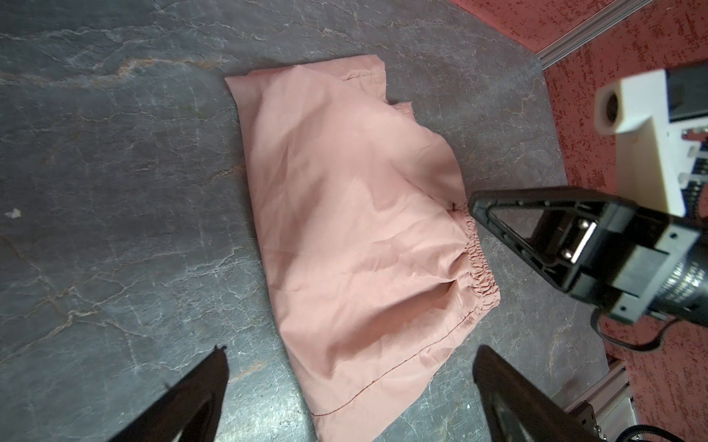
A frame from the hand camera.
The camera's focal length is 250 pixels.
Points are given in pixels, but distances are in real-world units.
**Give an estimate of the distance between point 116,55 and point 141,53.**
1.7 centimeters

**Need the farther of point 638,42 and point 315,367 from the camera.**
point 638,42

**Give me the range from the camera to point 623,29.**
56.5 centimeters

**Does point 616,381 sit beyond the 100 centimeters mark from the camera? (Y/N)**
N

